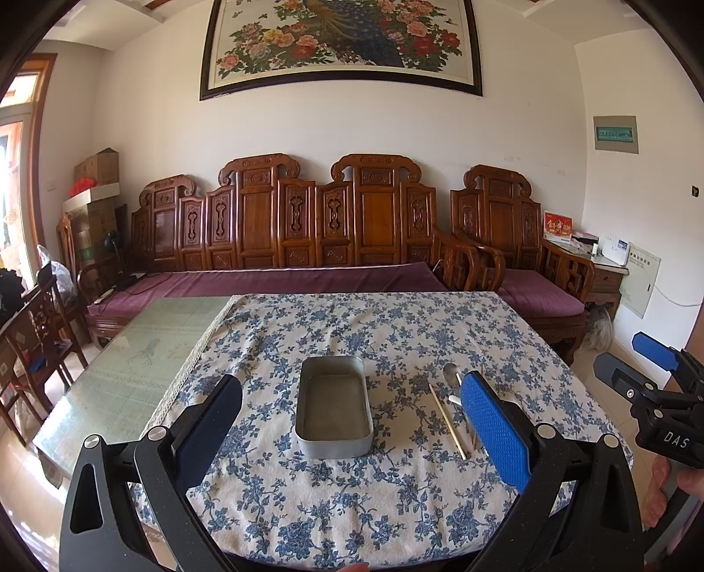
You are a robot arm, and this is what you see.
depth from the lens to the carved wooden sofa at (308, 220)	1.50 m
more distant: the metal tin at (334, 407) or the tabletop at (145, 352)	the tabletop
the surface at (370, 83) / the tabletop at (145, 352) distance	1.73 m
